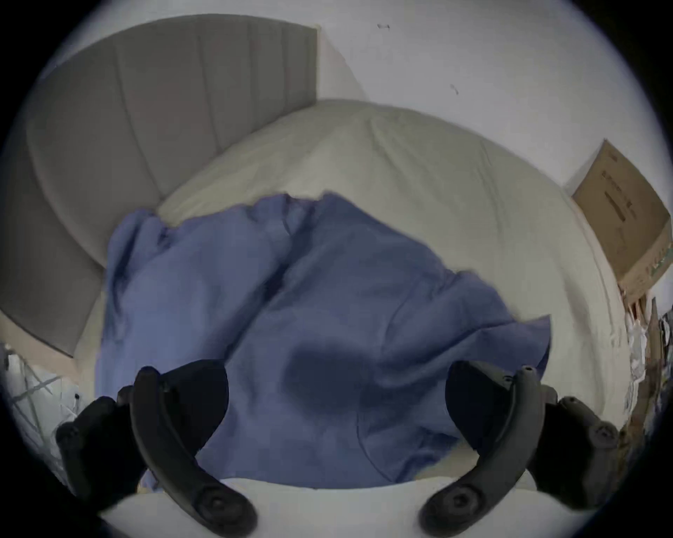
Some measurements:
Point to the shirt, then give the depth in cm.
(328, 310), 15 centimetres
